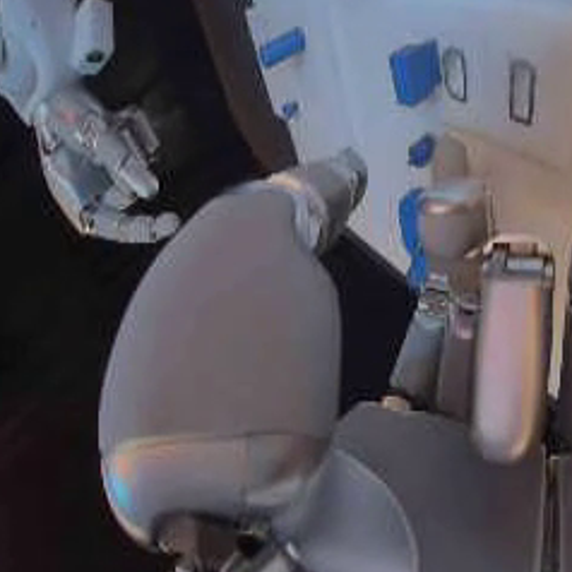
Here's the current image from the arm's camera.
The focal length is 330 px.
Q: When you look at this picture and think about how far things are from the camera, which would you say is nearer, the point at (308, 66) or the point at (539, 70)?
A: point at (539, 70)
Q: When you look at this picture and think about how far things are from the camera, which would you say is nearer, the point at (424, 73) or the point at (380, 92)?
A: point at (424, 73)
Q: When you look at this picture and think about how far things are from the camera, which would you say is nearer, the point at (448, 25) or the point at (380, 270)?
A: point at (448, 25)
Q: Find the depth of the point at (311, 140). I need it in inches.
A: 12.5
